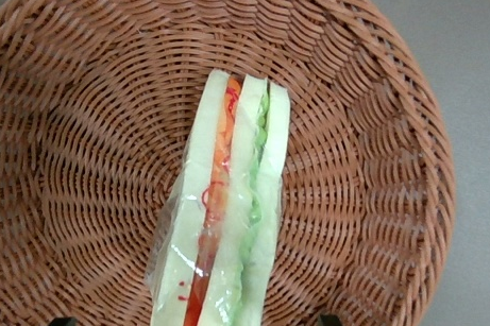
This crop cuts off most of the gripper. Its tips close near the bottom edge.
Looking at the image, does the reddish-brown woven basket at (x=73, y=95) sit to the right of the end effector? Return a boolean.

false

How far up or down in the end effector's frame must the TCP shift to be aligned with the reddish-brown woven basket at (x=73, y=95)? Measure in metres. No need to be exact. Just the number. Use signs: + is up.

0.09

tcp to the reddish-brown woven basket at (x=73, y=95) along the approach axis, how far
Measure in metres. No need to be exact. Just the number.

0.12

